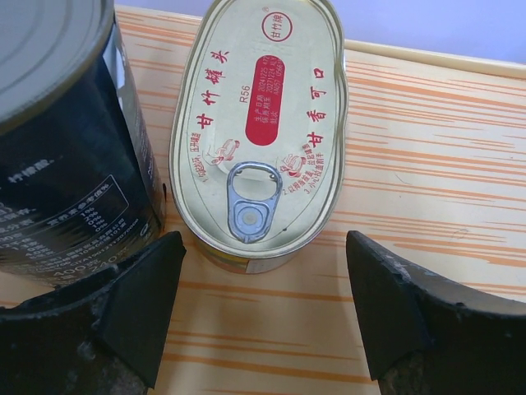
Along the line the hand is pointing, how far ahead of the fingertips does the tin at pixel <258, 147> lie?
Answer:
0.8 in
